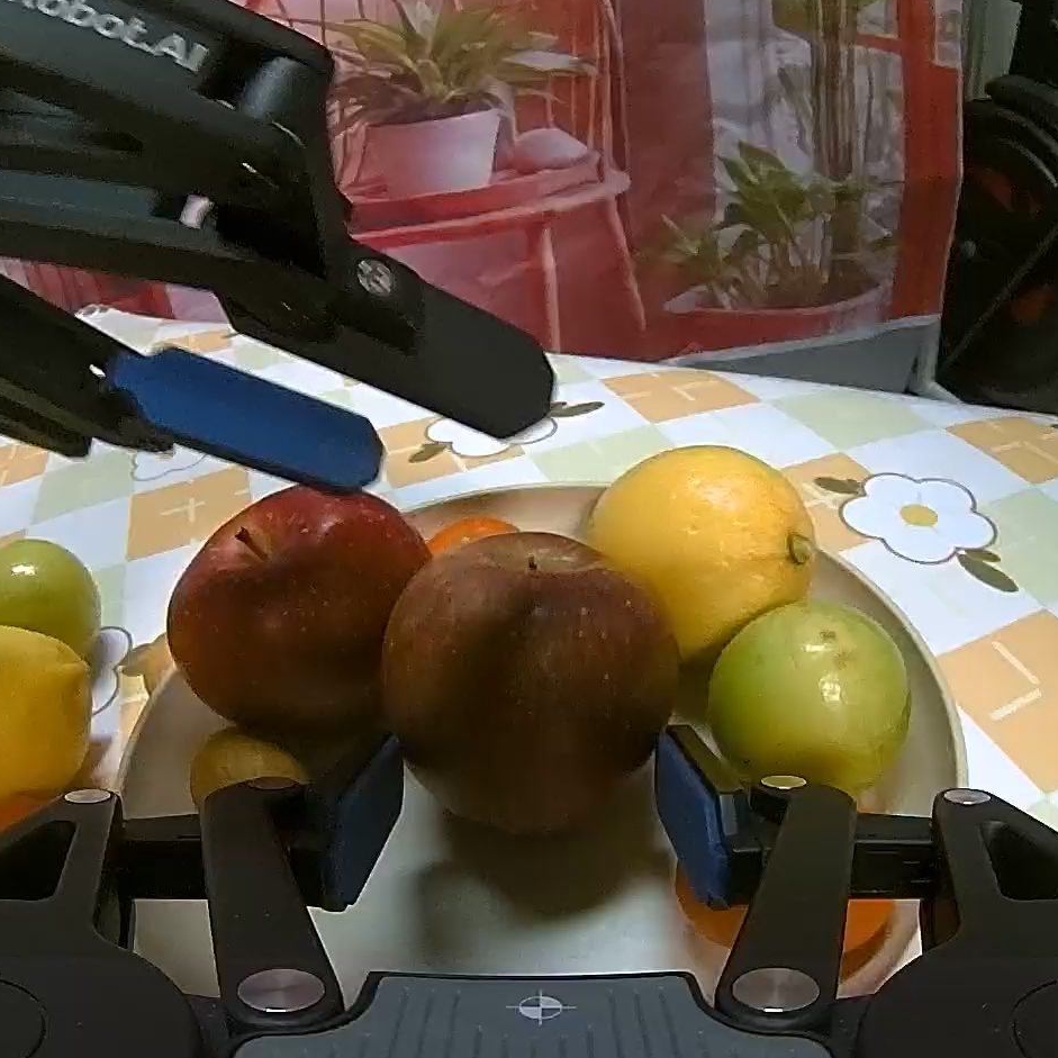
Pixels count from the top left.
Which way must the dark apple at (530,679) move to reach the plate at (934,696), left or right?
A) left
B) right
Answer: B)
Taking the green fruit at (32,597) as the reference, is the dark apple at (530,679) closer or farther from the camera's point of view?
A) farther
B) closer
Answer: B)
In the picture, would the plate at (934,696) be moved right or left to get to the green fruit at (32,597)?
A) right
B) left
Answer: B)
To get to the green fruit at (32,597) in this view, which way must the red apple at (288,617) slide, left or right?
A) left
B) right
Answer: A)
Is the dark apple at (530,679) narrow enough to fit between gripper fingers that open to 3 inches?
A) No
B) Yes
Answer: B)
